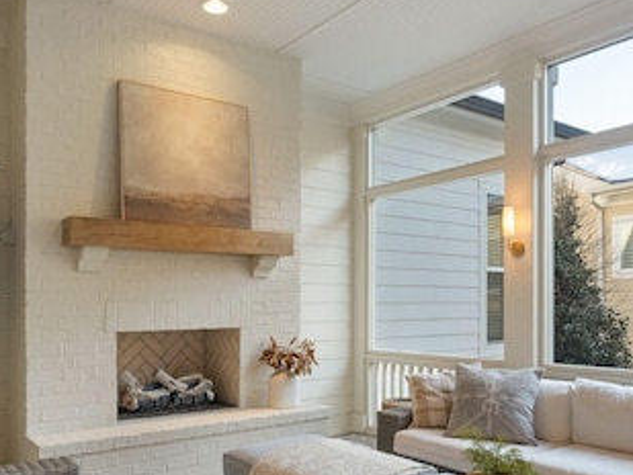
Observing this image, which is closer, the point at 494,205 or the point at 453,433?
the point at 453,433

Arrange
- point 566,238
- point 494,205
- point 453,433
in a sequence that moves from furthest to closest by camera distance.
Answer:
point 494,205 → point 566,238 → point 453,433

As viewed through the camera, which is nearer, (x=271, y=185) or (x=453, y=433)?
(x=453, y=433)

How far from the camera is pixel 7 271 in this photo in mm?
4414

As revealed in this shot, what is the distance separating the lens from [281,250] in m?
4.94

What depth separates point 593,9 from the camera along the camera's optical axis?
431cm

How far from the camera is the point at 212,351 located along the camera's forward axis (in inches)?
205

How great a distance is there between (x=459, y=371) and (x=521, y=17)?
98.7 inches

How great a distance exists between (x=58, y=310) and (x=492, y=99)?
371cm

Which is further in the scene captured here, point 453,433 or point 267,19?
point 267,19

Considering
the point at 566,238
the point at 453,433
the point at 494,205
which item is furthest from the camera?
the point at 494,205

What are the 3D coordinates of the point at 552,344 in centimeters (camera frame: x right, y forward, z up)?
(175, 452, -80)

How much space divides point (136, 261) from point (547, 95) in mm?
3264

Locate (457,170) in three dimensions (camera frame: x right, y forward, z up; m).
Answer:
(1.19, 5.30, 0.54)

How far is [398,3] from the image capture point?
4363 millimetres

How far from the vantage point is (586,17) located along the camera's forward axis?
172 inches

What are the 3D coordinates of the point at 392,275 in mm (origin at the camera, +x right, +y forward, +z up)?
(754, 6152, -392)

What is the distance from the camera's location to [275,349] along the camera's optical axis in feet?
16.3

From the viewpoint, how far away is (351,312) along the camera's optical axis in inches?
241

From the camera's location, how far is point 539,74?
472 cm

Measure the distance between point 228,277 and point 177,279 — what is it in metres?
0.41

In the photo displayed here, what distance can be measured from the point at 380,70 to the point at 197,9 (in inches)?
67.6

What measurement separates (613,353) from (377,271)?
2.44 meters
